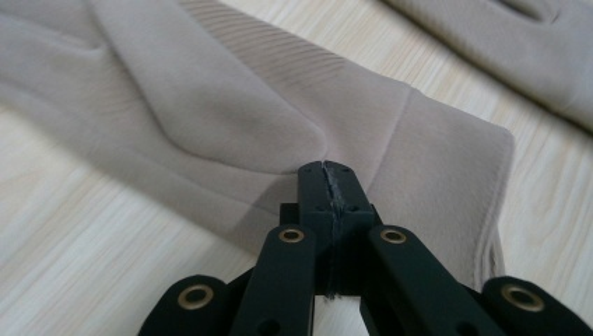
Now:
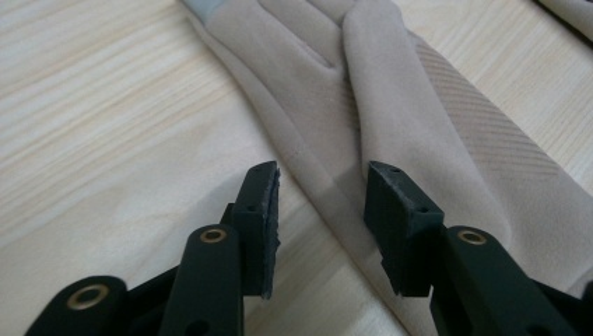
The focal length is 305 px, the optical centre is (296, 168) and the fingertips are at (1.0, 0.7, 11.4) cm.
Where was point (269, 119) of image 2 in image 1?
[51, 124]
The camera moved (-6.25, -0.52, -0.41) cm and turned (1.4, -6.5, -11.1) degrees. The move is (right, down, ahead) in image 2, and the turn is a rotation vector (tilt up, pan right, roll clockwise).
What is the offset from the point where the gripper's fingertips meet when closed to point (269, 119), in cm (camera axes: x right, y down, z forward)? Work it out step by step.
In image 1: (51, 124)
Lens distortion: small
With the camera's turn undone = (51, 124) rotated by (-1.4, 6.5, 11.1) degrees = (115, 95)
Parallax in x = 115 − 269 = -154 px
Pixels from centre = 115 − 296 = -181 px
Depth = (focal length × move right − pixels from centre × move ahead) / parallax = (305 × (-6.25) − (-181) × (-0.41)) / (-154) = (-1906.25 − 74.21) / (-154) = -1980.46 / (-154) = 12.9 cm
Right of the camera = (x − centre x) × depth / focal length = (269 − 296) × 12.9 / 305 = -1.1 cm
Down from the camera = (y − centre y) × depth / focal length = (119 − 168) × 12.9 / 305 = -2.1 cm
Offset = (right, down, depth) − fingertips = (-1.1, -2.1, 12.9) − (1.0, 0.7, 11.4) = (-2.1, -2.8, 1.5) cm
Is that point where the fingertips would close? no
